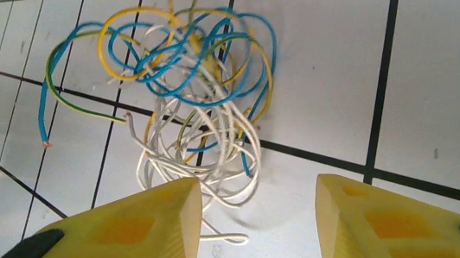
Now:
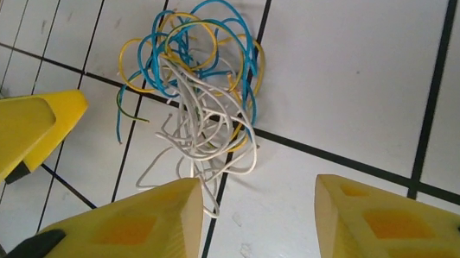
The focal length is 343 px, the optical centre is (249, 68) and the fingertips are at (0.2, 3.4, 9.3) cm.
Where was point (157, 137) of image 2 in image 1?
[134, 143]
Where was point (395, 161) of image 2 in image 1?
[351, 151]
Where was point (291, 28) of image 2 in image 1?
[252, 30]
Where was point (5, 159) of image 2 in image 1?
out of view
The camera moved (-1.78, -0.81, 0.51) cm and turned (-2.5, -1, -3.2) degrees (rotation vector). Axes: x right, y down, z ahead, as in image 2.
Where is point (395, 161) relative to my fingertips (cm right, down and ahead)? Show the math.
Same point in image 1: (351, 151)
Lens distortion: small
With the camera's turn undone = (351, 151) rotated by (2.5, 1, 3.2) degrees = (352, 141)
Disparity in x = 352 - 395 = -43 px
Pixels from centre = 352 - 249 = 103 px
Depth = (focal length * move right - pixels from centre * move ahead) / disparity = (343 * (-1.78) - 103 * 0.51) / (-43) = (-610.54 - 52.53) / (-43) = -663.07 / (-43) = 15.4 cm
Right of the camera = (x - centre x) * depth / focal length = (395 - 249) * 15.4 / 343 = 6.6 cm
Down from the camera = (y - centre y) * depth / focal length = (161 - 68) * 15.4 / 343 = 4.2 cm
From the fingertips = (right, down, depth) - fingertips = (6.6, 4.2, 15.4) - (0.2, 3.4, 9.3) = (6.4, 0.8, 6.1) cm
Would closing now pinch that exact spot? no
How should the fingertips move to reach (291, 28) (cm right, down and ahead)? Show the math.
Same point in image 1: (252, 30)
Lens distortion: small
With the camera's turn undone = (252, 30) rotated by (2.5, 1, 3.2) degrees = (261, 15)
Disparity in x = 261 - 291 = -30 px
Pixels from centre = 261 - 249 = 12 px
Depth = (focal length * move right - pixels from centre * move ahead) / disparity = (343 * (-1.78) - 12 * 0.51) / (-30) = (-610.54 - 6.12) / (-30) = -616.66 / (-30) = 20.6 cm
Right of the camera = (x - centre x) * depth / focal length = (291 - 249) * 20.6 / 343 = 2.5 cm
Down from the camera = (y - centre y) * depth / focal length = (28 - 68) * 20.6 / 343 = -2.4 cm
From the fingertips = (right, down, depth) - fingertips = (2.5, -2.4, 20.6) - (0.2, 3.4, 9.3) = (2.3, -5.8, 11.3) cm
Would closing now pinch that exact spot? no
